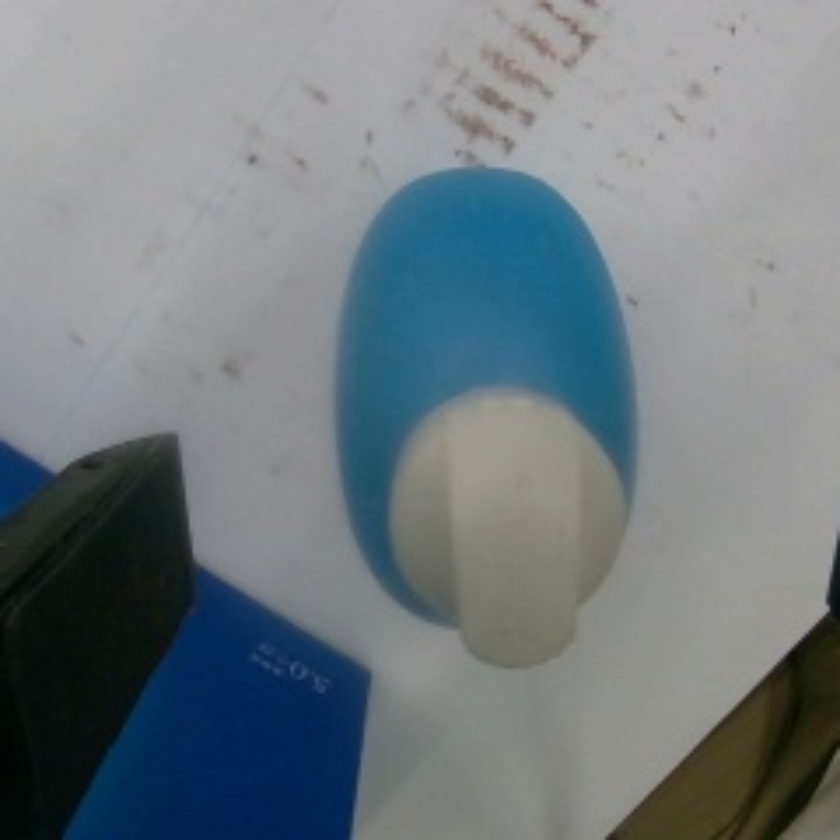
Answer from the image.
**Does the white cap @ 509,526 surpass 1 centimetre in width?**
yes

